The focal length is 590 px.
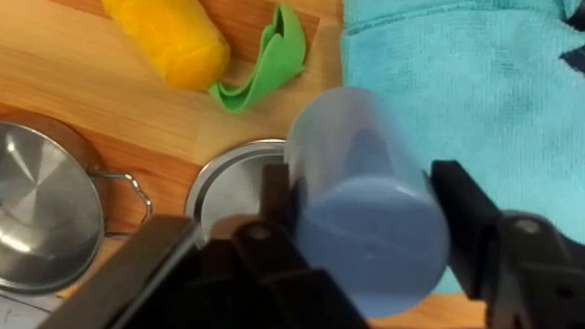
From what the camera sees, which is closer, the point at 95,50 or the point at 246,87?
the point at 246,87

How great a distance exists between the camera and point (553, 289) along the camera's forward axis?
0.100 m

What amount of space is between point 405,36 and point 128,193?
164 millimetres

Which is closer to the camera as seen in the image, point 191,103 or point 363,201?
point 363,201

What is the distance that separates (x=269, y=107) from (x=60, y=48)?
4.24 inches

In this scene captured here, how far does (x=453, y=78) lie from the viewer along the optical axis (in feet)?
0.879

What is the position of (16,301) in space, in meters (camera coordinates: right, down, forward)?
(-0.156, 0.077, 0.331)

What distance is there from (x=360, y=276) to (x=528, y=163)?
0.151 meters

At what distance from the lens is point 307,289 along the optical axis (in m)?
0.099

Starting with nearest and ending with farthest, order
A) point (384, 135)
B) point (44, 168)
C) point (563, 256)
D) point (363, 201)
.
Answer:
point (563, 256) → point (363, 201) → point (384, 135) → point (44, 168)

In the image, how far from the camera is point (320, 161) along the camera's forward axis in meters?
0.163

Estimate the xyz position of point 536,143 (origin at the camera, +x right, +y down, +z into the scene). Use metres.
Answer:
(0.108, -0.009, 0.269)

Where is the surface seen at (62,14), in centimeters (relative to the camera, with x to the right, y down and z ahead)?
(-11.2, -7.3, 27.9)

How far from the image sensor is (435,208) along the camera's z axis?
0.485ft

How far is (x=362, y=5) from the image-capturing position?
26.0cm

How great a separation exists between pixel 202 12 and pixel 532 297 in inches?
7.53

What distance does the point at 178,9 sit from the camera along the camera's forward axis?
24.1 centimetres

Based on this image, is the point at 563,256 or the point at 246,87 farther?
the point at 246,87

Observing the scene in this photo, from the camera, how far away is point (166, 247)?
4.54 inches

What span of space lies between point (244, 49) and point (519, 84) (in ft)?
0.410

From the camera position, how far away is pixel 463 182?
0.154 metres

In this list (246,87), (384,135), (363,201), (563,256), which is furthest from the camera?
(246,87)

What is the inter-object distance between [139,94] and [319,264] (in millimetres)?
175
